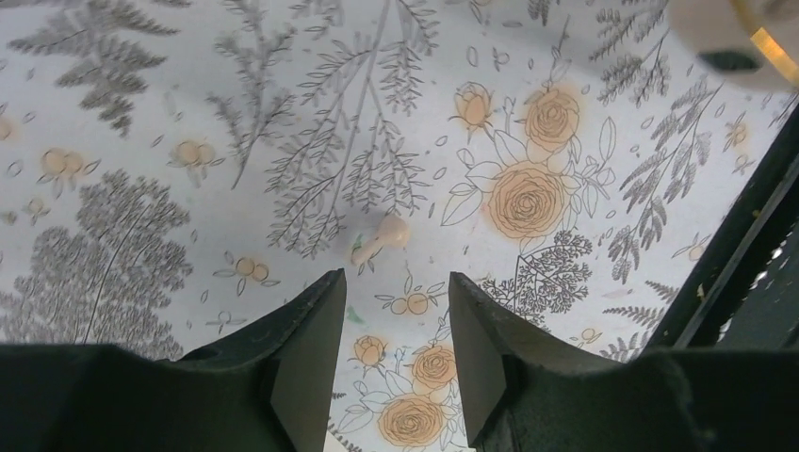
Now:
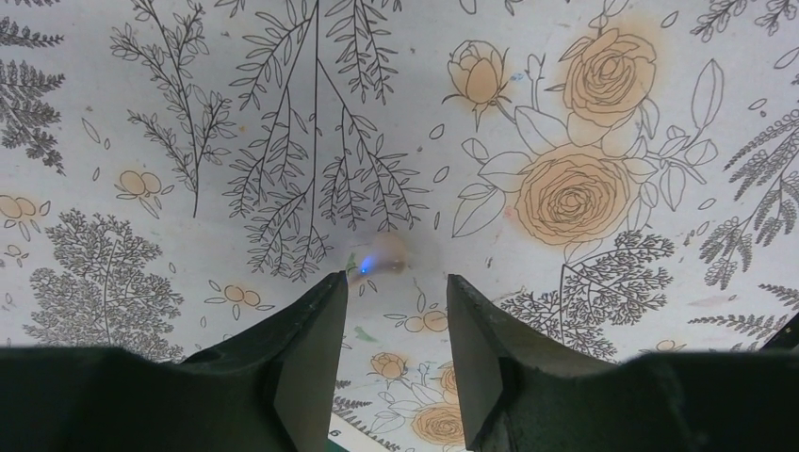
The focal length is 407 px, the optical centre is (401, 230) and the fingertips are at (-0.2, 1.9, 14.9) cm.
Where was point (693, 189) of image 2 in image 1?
[602, 202]
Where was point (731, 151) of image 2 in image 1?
[622, 177]
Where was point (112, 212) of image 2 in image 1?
[157, 177]
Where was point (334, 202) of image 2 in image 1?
[356, 187]
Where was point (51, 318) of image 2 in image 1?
[37, 286]
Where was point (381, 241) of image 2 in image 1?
[386, 225]
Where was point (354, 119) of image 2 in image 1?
[385, 123]
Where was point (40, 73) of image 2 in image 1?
[147, 54]
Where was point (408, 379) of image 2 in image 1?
[384, 365]
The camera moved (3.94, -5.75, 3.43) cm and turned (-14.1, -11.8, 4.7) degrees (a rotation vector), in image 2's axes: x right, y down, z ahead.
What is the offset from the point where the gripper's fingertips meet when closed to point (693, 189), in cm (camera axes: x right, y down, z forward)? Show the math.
In image 1: (602, 202)
Lens distortion: small
Without the rotation = (602, 202) rotated by (14.1, 11.8, -4.7) degrees = (729, 61)
Shift in y = 61 - 189 = -128 px
Pixels from centre = 61 - 230 = -169 px
Depth = (focal length * move down - pixels from centre * move ahead) / shift = (407 * (-5.75) - (-169) * 3.43) / (-128) = (-2340.25 - (-579.67)) / (-128) = -1760.58 / (-128) = 13.8 cm
Right of the camera = (x - centre x) * depth / focal length = (693 - 401) * 13.8 / 407 = 9.9 cm
Down from the camera = (y - centre y) * depth / focal length = (189 - 230) * 13.8 / 407 = -1.4 cm
From the fingertips = (right, down, depth) - fingertips = (9.9, -1.4, 13.8) - (-0.2, 1.9, 14.9) = (10.1, -3.3, -1.1) cm
Would the fingertips close on that exact spot? no
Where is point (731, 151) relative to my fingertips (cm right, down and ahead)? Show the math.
In image 1: (622, 177)
Lens distortion: small
Without the rotation = (622, 177) rotated by (14.1, 11.8, -4.7) degrees = (760, 24)
Shift in y = 24 - 151 = -127 px
Pixels from centre = 24 - 230 = -206 px
Depth = (focal length * move down - pixels from centre * move ahead) / shift = (407 * (-5.75) - (-206) * 3.43) / (-127) = (-2340.25 - (-706.58)) / (-127) = -1633.67 / (-127) = 12.9 cm
Right of the camera: about 10.7 cm
Down from the camera: about -2.5 cm
From the fingertips = (right, down, depth) - fingertips = (10.7, -2.5, 12.9) - (-0.2, 1.9, 14.9) = (10.9, -4.4, -2.0) cm
Would the fingertips close on that exact spot? no
